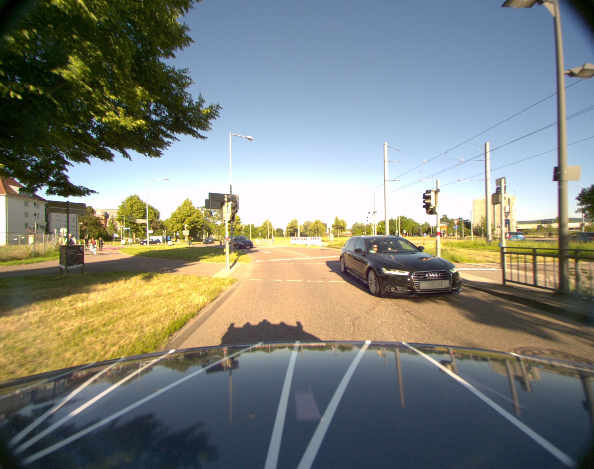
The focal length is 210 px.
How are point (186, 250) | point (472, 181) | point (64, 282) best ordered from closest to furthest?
point (64, 282)
point (472, 181)
point (186, 250)

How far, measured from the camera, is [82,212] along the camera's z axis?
8.58 metres

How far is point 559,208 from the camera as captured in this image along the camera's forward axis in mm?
4115

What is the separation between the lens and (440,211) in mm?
7972

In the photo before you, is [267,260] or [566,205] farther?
[267,260]

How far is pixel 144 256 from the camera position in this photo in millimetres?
16961

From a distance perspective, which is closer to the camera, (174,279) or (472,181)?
(174,279)

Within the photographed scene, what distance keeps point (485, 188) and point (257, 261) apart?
1909 cm

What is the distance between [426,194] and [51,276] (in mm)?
16224

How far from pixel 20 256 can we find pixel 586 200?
59.6 metres

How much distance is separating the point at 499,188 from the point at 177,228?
60.1 metres

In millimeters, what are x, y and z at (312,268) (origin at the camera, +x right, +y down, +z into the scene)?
(679, 1524, 10033)

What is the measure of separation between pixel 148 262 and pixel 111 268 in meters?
2.71

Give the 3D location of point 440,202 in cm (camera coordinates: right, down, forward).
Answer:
(538, -132, 791)

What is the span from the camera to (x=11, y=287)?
699 cm

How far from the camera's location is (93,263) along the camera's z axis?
42.7 ft

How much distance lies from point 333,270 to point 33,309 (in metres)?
8.92

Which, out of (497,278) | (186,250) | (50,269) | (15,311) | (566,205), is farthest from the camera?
(186,250)

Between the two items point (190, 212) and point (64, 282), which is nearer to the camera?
point (64, 282)

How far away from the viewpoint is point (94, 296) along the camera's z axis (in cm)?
578

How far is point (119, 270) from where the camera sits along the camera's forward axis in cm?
1058

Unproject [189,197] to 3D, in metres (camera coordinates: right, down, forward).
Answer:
(-30.19, -10.91, 57.80)

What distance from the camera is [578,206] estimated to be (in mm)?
28742
